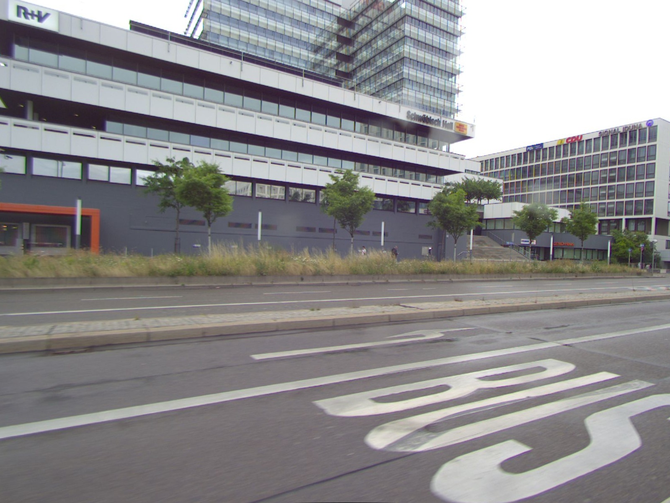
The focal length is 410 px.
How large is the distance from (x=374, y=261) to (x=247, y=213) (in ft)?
67.5

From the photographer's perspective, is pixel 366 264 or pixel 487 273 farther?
pixel 487 273

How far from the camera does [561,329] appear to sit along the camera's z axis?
8.47 metres

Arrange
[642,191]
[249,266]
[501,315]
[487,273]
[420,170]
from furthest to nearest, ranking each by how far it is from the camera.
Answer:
[642,191], [420,170], [487,273], [249,266], [501,315]

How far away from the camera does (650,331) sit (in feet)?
26.9

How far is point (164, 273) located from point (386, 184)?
3407 centimetres

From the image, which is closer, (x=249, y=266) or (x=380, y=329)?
(x=380, y=329)

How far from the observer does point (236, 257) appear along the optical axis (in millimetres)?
20712

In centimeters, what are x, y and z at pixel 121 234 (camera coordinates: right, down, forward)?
(-1831, -142, 3605)

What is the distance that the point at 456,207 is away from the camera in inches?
1166

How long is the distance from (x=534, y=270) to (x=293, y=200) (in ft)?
80.2

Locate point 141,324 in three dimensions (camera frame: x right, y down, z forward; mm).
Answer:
(-3191, 1158, 6925)

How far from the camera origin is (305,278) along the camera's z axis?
2088 centimetres

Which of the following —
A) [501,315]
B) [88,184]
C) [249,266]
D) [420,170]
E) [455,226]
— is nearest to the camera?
[501,315]

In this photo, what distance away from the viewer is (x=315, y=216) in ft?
149

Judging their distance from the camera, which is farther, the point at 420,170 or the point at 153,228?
the point at 420,170

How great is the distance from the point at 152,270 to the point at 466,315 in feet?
44.9

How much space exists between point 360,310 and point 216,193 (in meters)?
14.5

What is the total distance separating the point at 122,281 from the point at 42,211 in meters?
22.3

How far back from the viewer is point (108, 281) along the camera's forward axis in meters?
16.6

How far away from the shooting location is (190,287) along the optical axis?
54.1ft

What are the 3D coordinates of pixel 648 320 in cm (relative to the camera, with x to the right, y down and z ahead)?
(770, 162, 987)

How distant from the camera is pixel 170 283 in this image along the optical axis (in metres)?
17.6
